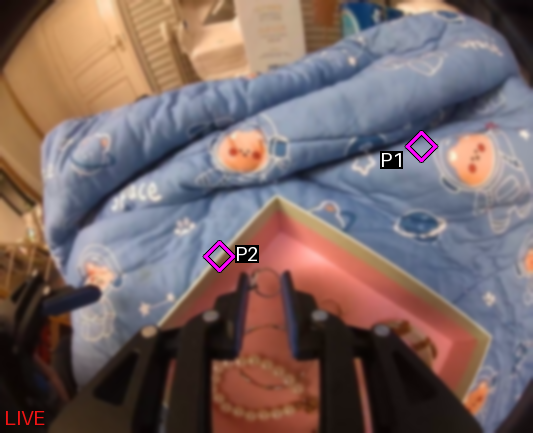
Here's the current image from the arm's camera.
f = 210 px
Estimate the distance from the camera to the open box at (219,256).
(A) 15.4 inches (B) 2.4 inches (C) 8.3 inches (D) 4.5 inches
D
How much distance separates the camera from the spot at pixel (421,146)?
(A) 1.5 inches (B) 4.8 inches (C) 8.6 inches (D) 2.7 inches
B
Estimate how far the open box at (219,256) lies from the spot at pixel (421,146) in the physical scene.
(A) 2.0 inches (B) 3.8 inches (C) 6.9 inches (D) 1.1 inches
C
